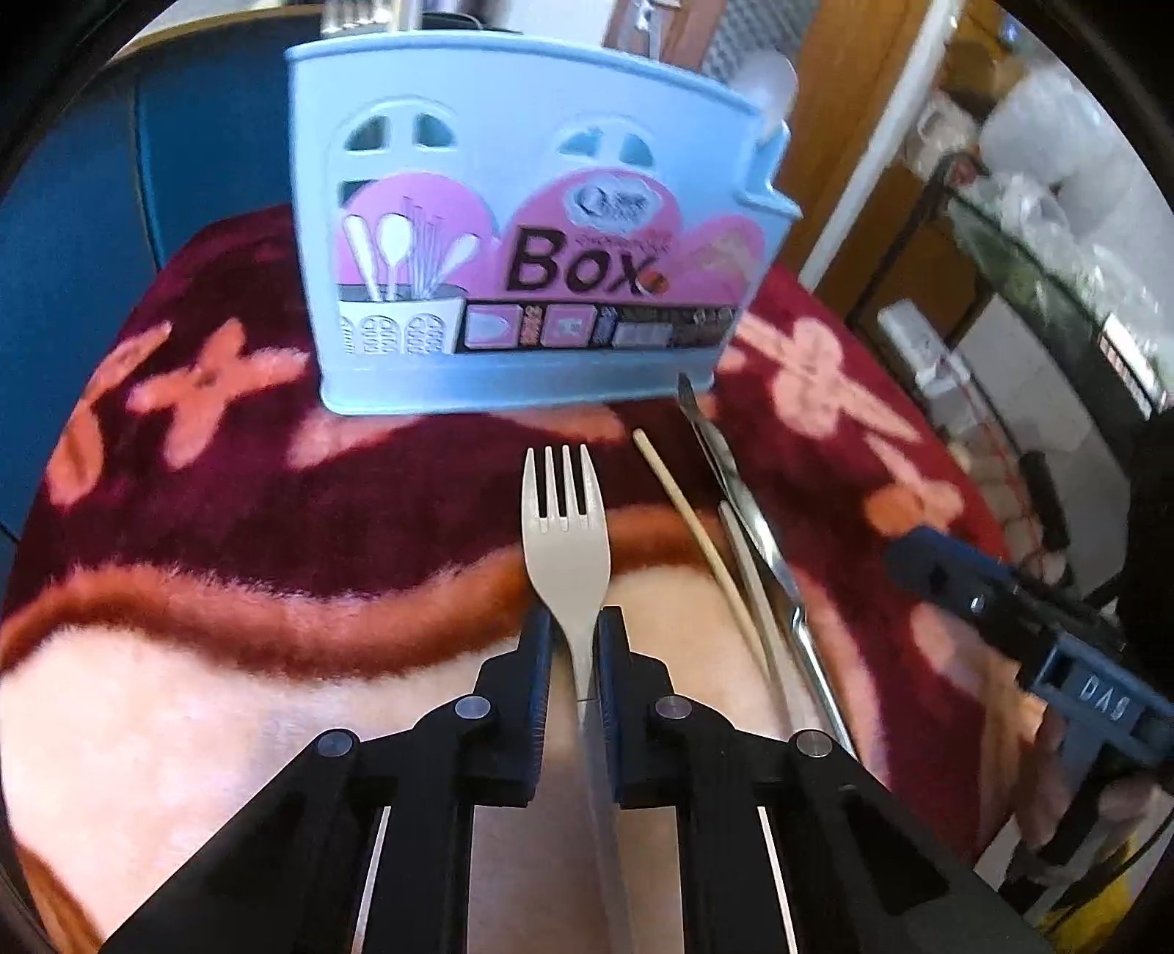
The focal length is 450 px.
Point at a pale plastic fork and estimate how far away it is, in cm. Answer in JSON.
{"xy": [569, 555], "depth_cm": 13.4}
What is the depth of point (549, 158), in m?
0.102
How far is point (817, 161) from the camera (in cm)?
96.8
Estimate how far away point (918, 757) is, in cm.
11.9
